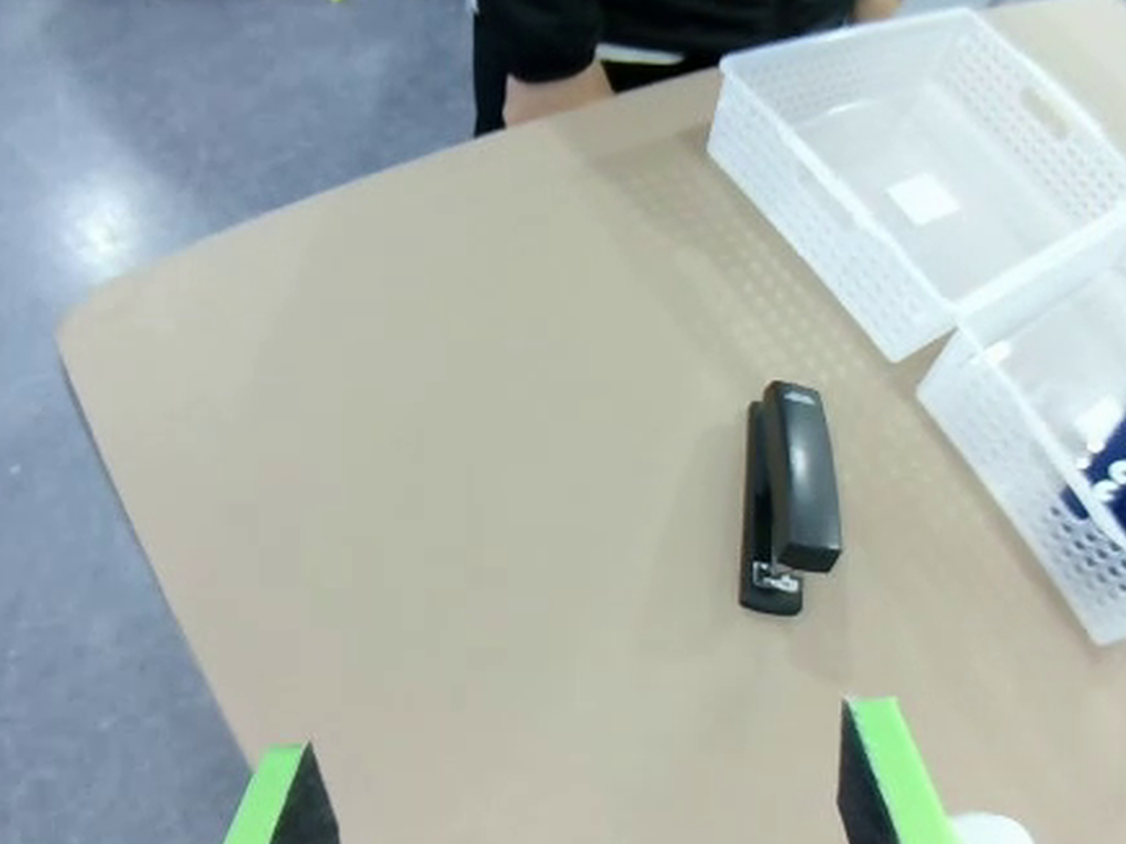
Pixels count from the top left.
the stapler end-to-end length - 11.9 centimeters
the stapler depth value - 42.7 centimeters
